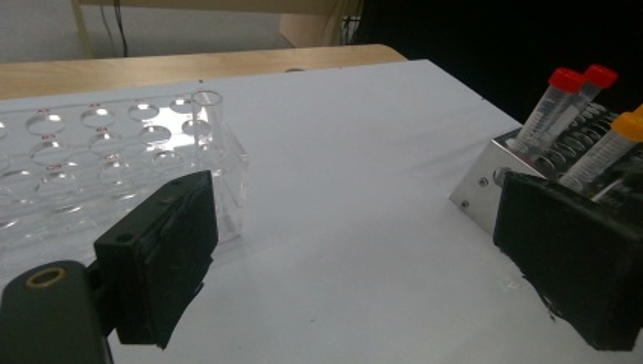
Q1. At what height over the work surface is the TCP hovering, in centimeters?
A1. 12.1 centimeters

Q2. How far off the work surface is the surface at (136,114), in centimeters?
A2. 7.0 centimeters

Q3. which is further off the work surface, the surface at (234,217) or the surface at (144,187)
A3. the surface at (144,187)

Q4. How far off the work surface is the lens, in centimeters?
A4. 20.2 centimeters

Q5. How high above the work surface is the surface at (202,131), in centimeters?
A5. 7.2 centimeters

